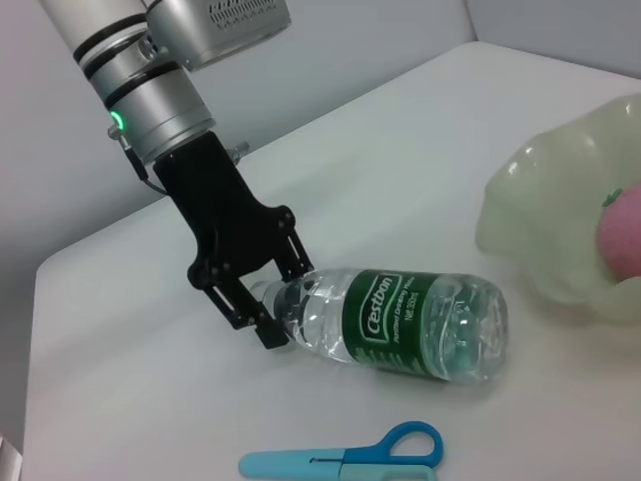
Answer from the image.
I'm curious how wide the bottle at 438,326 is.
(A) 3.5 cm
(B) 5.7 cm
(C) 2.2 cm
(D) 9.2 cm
(B)
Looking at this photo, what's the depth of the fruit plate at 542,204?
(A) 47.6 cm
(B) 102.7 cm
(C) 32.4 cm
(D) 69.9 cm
(A)
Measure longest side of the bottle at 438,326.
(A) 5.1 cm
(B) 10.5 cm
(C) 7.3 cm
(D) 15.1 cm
(D)
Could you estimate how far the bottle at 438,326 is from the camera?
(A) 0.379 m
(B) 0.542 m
(A)
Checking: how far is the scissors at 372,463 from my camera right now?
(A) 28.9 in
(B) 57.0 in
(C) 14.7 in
(C)
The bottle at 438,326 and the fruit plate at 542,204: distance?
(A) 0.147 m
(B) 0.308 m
(A)
